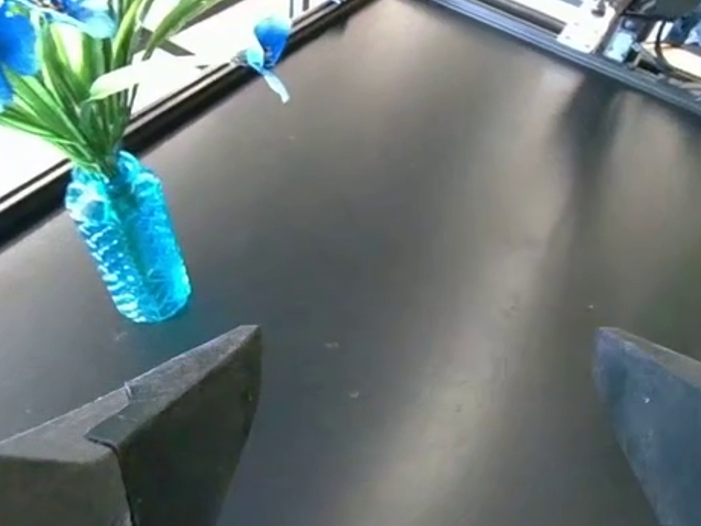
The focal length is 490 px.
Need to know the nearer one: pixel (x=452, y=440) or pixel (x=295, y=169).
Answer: pixel (x=452, y=440)
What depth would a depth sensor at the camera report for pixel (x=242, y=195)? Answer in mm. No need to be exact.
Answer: 475
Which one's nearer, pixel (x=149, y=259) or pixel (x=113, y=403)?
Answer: pixel (x=113, y=403)
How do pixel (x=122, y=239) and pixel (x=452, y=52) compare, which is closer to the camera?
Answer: pixel (x=122, y=239)
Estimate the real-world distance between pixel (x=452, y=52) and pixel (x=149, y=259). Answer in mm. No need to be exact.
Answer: 522
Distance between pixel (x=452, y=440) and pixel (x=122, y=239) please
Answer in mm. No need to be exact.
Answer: 260
